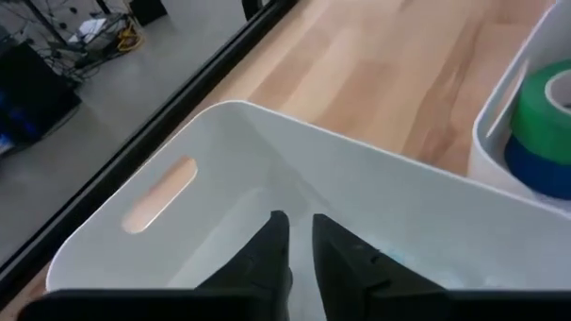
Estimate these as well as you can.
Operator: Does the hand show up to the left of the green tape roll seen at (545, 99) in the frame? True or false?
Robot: true
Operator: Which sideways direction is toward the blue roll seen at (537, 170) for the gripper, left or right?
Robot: right
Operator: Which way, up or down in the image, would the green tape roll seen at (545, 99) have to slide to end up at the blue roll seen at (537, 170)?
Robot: down
